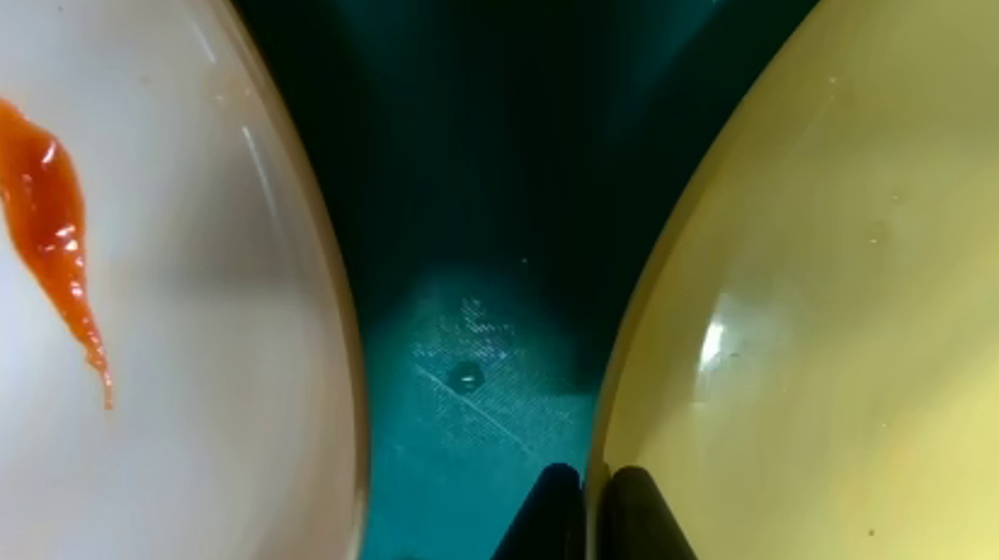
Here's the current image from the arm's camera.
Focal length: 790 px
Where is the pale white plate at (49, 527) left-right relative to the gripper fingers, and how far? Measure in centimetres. 7.7 left
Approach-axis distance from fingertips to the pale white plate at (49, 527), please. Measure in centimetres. 1.0
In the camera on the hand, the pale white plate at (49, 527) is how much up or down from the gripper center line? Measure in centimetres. 1.5 down
